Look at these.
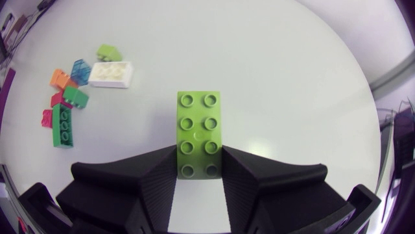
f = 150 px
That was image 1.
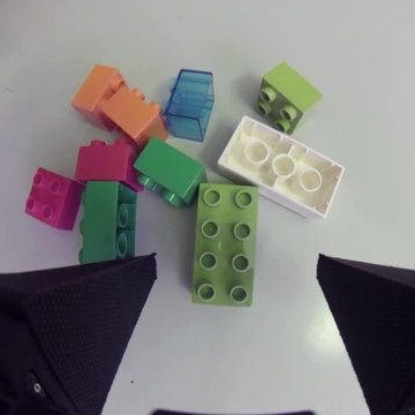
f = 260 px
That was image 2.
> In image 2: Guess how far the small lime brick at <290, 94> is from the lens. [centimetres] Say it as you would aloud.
Fourteen centimetres
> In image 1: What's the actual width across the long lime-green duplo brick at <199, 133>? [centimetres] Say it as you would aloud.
Three centimetres
